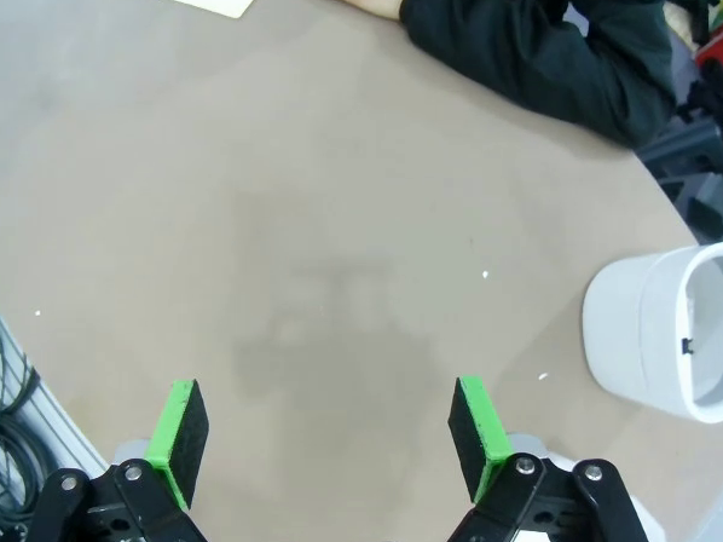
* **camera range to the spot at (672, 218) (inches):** 15.2
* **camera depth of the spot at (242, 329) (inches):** 14.1
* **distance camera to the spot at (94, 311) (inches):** 13.9
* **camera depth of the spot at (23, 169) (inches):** 14.0
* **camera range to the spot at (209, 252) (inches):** 14.2
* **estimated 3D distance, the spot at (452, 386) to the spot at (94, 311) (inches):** 13.0
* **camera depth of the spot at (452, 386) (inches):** 14.3
